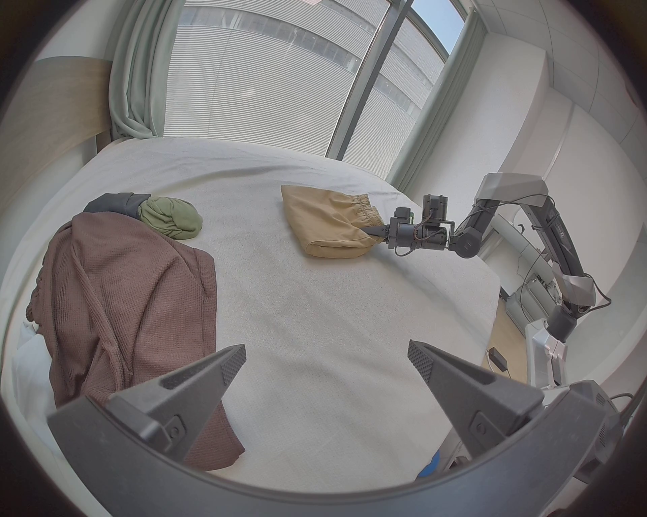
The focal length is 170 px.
How far away from the viewer does the spot at pixel (334, 156) sit? I need it in m.
=> About 1.356 meters
camera to the spot at pixel (334, 215) distance pls
I need it in m.
=> About 0.394 meters
Estimate the camera's range to the spot at pixel (201, 314). I need it in m.
=> About 0.187 meters
Checking: how far is the spot at pixel (420, 299) from my camera right now? I need it in m.
=> About 0.368 meters
Compute the norm of the vector from the spot at pixel (297, 374) to the spot at pixel (201, 314). I need it in m.
=> About 0.140 meters
For the log: distance between the spot at pixel (334, 156) and the spot at pixel (182, 279)? I need it in m.
=> About 1.502 meters
Estimate how far from the lens the spot at pixel (170, 253) is. I need it in m.
=> About 0.197 meters
Distance of the spot at pixel (334, 215) relative to the spot at pixel (170, 253)? I need it in m.
=> About 0.324 meters
